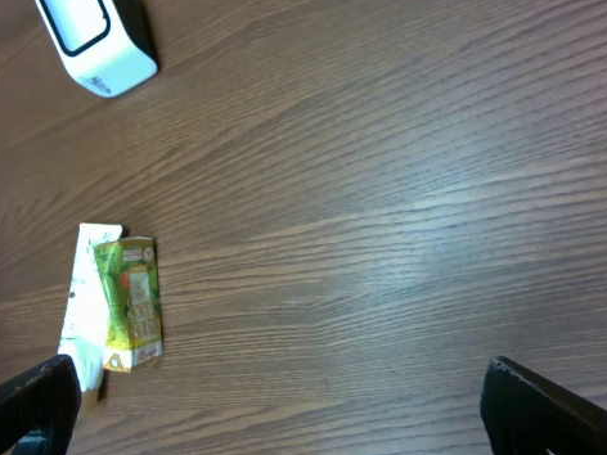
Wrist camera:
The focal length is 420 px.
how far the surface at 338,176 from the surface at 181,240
About 0.186 m, straight-line.

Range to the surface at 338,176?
About 0.391 m.

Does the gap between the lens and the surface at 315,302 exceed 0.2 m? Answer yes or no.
Yes

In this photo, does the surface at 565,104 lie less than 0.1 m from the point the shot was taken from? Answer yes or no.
No

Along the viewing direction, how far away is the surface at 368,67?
Around 0.387 m.

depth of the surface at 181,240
It's roughly 0.449 m from the lens.

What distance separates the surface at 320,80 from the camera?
Approximately 0.403 m.

